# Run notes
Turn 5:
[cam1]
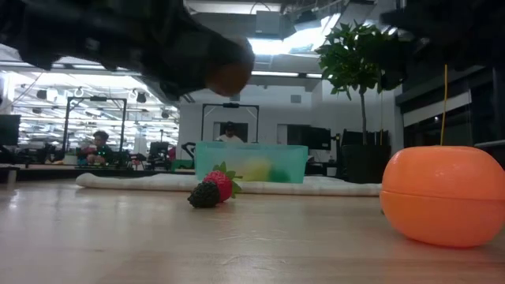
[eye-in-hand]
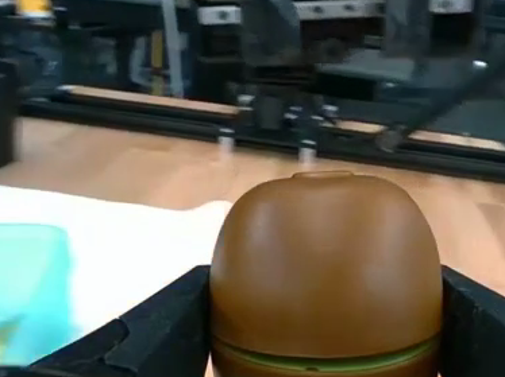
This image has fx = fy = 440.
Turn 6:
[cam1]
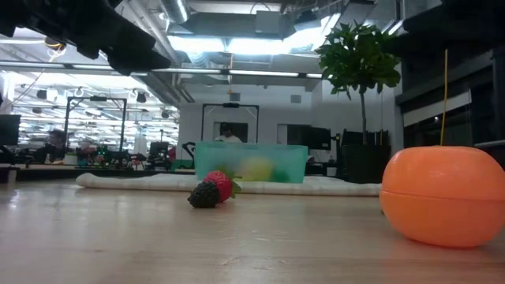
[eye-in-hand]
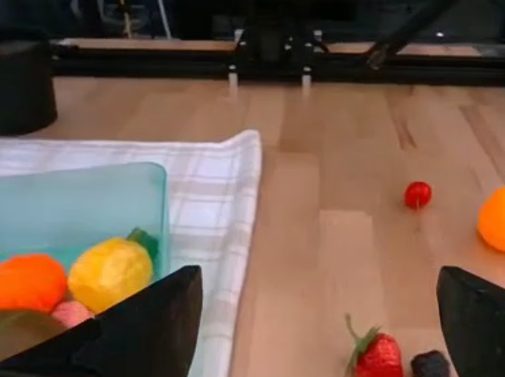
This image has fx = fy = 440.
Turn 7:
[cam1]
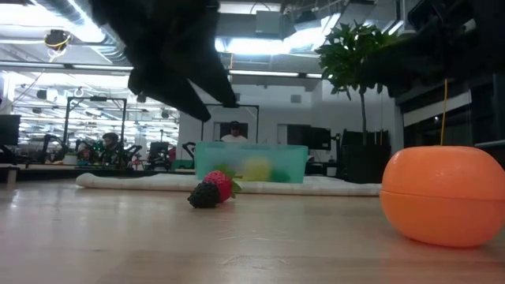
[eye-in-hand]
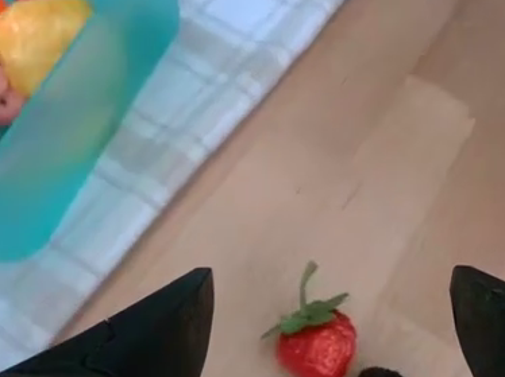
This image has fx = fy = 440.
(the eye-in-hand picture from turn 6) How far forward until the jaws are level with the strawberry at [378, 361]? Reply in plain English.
For the fingertips to be even with the strawberry at [378, 361], the arm must advance 117 millimeters.
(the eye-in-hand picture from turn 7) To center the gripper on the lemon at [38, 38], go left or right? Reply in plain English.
The side of the gripper that the lemon at [38, 38] is on is the left.
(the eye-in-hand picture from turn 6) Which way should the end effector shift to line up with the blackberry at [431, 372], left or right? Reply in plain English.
The lateral correction needed for the blackberry at [431, 372] is to the right.
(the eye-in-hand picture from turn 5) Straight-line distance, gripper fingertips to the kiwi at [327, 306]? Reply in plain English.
The distance from the fingertips to the kiwi at [327, 306] is 33 millimeters.
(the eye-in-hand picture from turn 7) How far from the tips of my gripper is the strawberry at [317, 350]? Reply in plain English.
The gap between the jaw tips and the strawberry at [317, 350] is about 65 millimeters.
